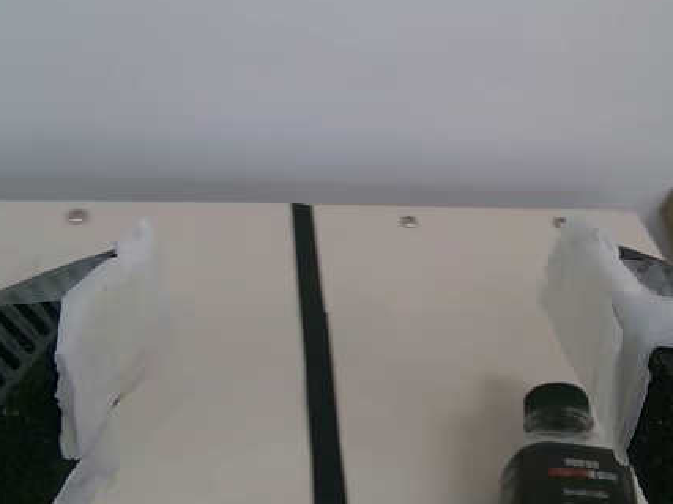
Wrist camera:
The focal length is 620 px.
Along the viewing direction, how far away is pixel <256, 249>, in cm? around 47.0 centimeters
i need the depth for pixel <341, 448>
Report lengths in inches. around 14.4 inches
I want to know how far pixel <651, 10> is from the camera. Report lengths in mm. around 466 millimeters
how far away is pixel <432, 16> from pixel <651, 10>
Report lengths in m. around 0.176 meters
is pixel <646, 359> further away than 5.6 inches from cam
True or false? false
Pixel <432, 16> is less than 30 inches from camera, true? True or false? true
